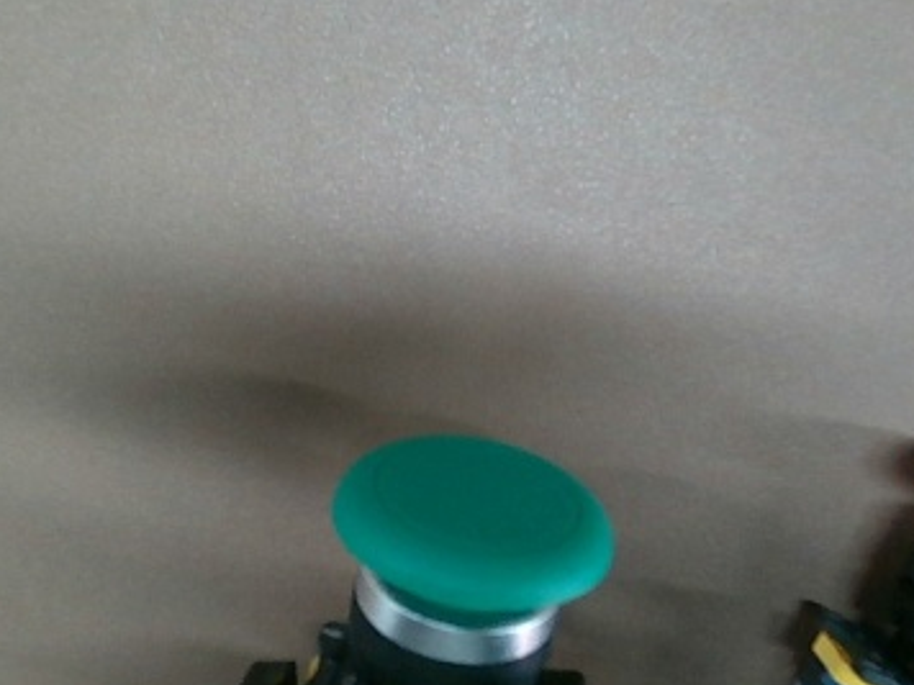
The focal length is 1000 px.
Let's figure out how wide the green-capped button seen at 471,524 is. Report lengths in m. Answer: About 0.039 m
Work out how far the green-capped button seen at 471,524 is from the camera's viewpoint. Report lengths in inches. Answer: About 5.4 in
